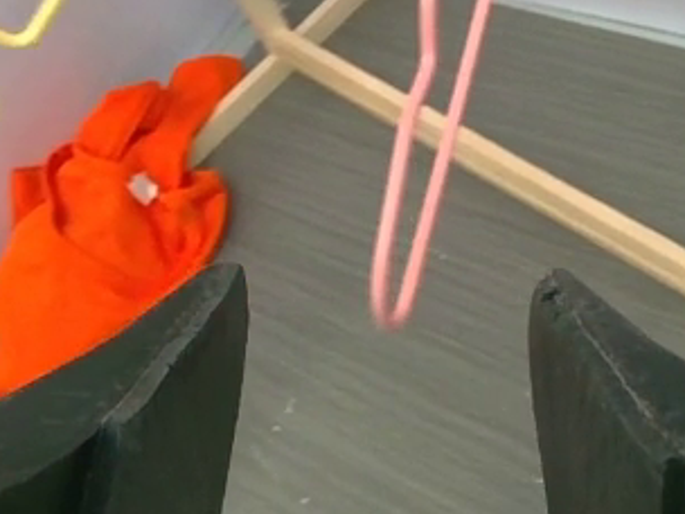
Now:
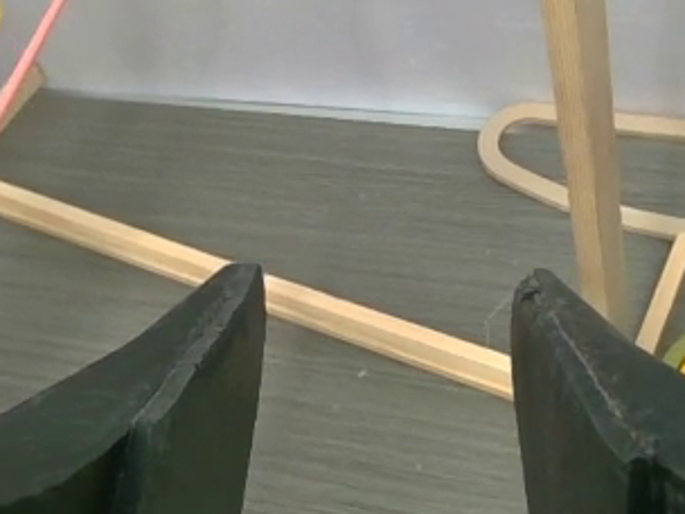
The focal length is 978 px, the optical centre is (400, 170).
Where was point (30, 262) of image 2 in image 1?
[368, 150]
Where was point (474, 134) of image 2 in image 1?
out of view
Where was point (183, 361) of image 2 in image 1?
on the gripper
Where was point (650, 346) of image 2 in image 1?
out of view
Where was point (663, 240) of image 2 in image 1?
out of view
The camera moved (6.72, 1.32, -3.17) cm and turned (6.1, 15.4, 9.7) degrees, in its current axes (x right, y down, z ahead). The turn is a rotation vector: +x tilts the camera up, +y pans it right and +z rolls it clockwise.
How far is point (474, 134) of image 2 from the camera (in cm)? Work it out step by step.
In image 1: out of view, so can't triangulate
Estimated depth ≈ 74.9 cm
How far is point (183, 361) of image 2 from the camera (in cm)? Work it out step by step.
In image 1: it moves with the camera, so can't triangulate
Estimated depth ≈ 10.1 cm
